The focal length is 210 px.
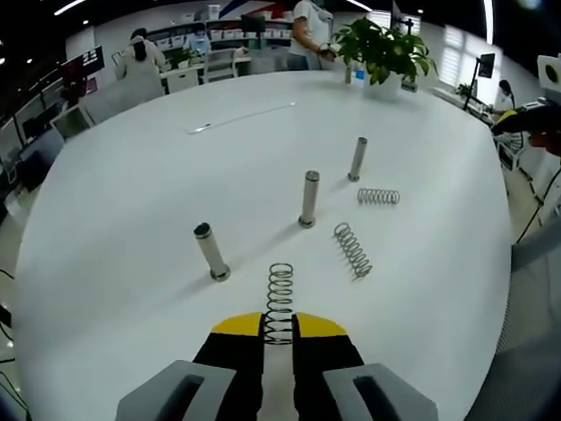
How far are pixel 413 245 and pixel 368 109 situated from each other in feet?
1.589

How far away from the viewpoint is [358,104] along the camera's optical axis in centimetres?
55.8

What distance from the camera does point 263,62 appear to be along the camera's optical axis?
7.833 feet

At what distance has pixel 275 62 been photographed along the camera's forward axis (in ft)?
8.303

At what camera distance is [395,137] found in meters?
0.386

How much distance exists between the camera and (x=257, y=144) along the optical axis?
33.2cm

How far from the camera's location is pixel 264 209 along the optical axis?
22.4cm

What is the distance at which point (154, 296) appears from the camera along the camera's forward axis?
14.9cm

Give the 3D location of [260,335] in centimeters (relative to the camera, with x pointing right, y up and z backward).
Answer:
(-0.9, -5.4, -8.0)

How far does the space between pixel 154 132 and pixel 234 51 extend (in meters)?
2.786

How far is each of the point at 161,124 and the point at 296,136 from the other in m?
0.350

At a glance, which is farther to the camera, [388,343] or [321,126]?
[321,126]

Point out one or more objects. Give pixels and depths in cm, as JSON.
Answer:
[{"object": "smooth white table", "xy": [118, 198], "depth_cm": 24.0}]

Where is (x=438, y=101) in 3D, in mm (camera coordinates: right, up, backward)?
(1090, 768, -1020)

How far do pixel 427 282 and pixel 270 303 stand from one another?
147mm

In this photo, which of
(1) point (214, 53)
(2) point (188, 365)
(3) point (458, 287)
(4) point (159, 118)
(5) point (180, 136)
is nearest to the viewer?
(2) point (188, 365)

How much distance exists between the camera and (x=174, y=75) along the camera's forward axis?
6.703ft
